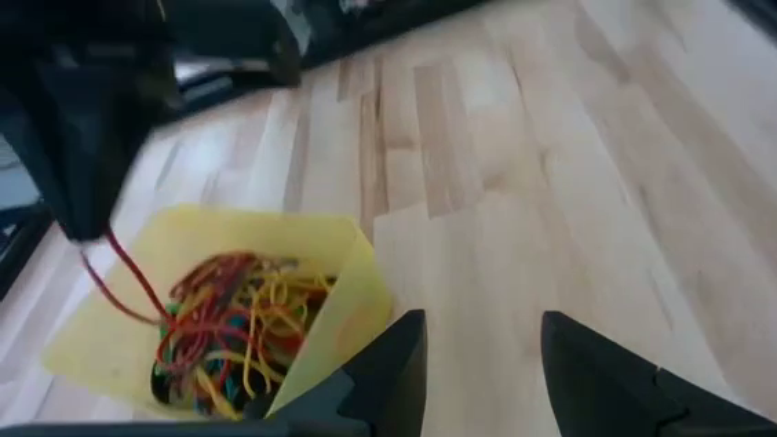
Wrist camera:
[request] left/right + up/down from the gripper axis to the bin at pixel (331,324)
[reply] Move the gripper 6.8 cm left and 5.6 cm down.
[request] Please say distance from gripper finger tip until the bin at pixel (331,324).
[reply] I estimate 13.5 cm.
